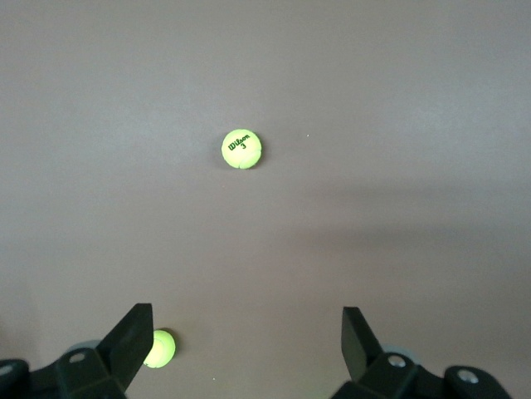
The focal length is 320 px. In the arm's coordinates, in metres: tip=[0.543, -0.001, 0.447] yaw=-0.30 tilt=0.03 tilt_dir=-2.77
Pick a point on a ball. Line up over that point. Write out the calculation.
Ball: pixel (242, 145)
Spot straight below the gripper: (268, 210)
Gap right in the image ≈ -0.040 m
Gap up in the image ≈ 0.119 m
Image right, in the arm's axes = (cos(yaw), sin(yaw)) = (cos(-0.30), sin(-0.30)) = (0.955, -0.296)
Image up, in the arm's axes = (-sin(yaw), cos(yaw)) = (0.296, 0.955)
Move = gap right × image right + gap up × image up = -0.040 × (0.955, -0.296) + 0.119 × (0.296, 0.955) = (-0.003, 0.125) m
Target = tip + move = (0.543, -0.001) + (-0.003, 0.125) = (0.540, 0.124) m
Distance to move = √((-0.003)² + 0.125²) = 0.125 m
Lined up before the move (within 0.02 m)? 0.125 ≥ 0.02, so no
